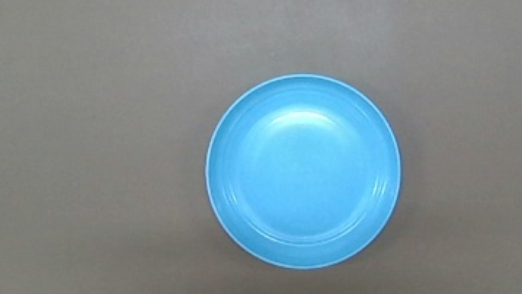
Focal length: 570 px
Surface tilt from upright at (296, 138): 90 degrees
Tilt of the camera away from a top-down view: 6 degrees
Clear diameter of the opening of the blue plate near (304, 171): 18.6 centimeters
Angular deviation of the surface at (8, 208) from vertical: 90 degrees
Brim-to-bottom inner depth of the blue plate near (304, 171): 1.7 centimeters
